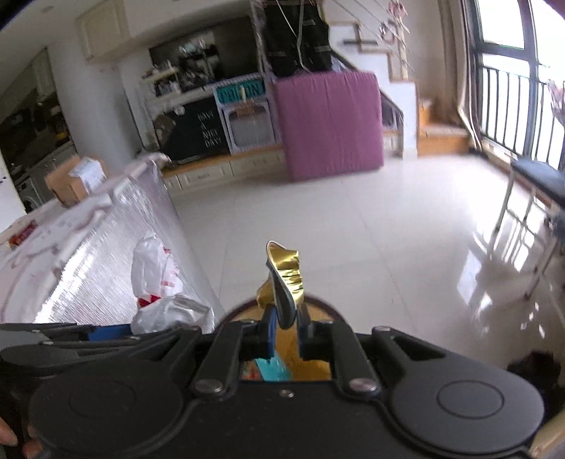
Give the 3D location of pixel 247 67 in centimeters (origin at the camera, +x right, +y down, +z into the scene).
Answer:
(-35.0, -149.5, 184.3)

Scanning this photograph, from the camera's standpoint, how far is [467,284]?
952mm

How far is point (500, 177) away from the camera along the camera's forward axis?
157.4 cm

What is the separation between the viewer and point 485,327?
0.776m

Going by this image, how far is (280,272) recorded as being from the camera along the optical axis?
0.448ft

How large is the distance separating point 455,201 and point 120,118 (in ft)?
9.129

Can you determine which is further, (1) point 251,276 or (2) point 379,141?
(2) point 379,141

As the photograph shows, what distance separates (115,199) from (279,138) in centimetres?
170.1

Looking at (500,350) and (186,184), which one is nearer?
(500,350)

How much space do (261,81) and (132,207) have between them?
162.1cm

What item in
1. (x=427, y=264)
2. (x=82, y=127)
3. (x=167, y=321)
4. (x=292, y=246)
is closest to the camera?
(x=167, y=321)

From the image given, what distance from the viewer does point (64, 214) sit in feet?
1.272

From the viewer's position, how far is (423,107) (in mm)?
1887

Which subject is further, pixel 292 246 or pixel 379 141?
pixel 379 141

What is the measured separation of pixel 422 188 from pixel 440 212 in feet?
1.004

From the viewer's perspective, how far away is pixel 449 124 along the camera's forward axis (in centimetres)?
199.4

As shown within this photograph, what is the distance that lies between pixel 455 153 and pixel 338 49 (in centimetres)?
137.9

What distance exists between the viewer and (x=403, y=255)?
1166 mm

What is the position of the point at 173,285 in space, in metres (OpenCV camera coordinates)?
(-0.111, 0.039, 0.233)

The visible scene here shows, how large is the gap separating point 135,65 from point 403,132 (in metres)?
2.471

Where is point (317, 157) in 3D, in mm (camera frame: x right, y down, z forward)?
(197, -607, 1756)

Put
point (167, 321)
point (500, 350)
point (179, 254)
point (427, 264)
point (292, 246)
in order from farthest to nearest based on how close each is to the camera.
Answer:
point (292, 246)
point (427, 264)
point (500, 350)
point (179, 254)
point (167, 321)

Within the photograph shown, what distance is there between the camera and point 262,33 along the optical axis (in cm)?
134.4
